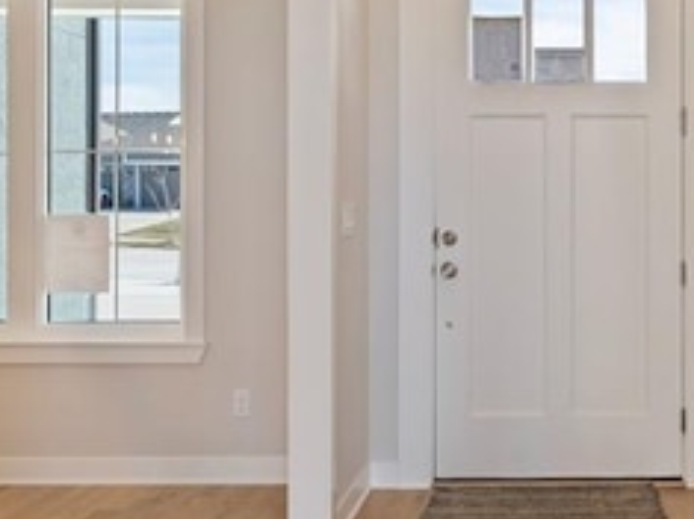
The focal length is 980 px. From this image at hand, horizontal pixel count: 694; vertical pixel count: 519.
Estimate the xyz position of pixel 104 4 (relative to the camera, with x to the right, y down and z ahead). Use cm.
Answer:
(-102, -113, 455)

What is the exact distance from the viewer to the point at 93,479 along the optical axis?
4.57m

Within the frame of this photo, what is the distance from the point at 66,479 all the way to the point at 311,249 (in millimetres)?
1804

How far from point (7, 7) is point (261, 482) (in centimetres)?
233

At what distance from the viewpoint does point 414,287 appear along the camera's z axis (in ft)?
13.6

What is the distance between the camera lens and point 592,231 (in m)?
4.01

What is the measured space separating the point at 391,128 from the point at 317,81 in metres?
0.76

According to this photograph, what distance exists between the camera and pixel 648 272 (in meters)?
3.97

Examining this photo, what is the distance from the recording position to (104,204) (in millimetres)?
4587

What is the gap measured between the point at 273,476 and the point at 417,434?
0.68 meters

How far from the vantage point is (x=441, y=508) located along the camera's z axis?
385cm

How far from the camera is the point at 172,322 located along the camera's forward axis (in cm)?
457

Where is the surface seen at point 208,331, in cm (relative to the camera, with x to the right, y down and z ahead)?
(-56, 30, 448)

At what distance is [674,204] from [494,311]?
0.88 meters

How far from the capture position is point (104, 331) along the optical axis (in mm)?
4587

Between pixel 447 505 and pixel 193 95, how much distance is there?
6.69ft

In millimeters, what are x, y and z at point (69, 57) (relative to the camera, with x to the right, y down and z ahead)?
(-1169, -894, 4585)

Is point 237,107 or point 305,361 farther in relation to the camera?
point 237,107

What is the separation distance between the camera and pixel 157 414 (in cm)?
453
